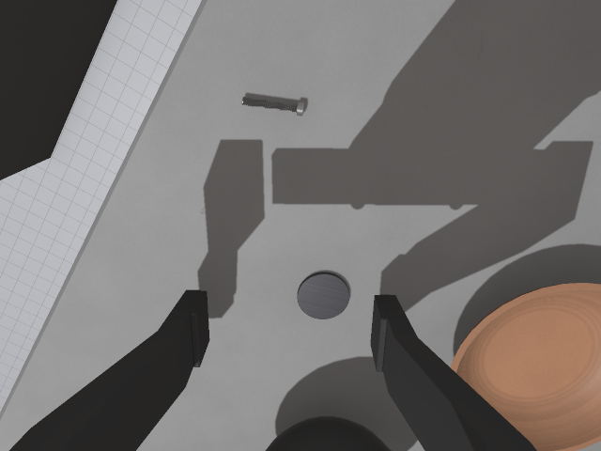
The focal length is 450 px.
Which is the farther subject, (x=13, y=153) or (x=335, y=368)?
(x=13, y=153)

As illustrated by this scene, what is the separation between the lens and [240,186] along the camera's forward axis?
0.167 metres

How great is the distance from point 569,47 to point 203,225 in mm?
144

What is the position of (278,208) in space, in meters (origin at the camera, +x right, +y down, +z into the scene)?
(-0.008, -0.007, 0.170)

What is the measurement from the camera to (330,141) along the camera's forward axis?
0.528 ft

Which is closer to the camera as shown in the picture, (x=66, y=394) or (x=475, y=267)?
(x=475, y=267)

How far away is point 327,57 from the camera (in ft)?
0.493

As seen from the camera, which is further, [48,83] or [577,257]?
[48,83]

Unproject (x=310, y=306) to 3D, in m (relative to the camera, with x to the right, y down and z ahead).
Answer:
(0.004, 0.034, 0.184)

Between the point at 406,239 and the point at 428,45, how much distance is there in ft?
0.232

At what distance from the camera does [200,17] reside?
0.477 ft

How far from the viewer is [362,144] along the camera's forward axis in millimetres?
161

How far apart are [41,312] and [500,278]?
1286 millimetres

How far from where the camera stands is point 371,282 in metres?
0.183

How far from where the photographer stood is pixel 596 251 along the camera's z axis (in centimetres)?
17.9

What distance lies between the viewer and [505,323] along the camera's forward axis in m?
0.186

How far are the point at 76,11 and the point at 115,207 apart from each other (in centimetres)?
78.5
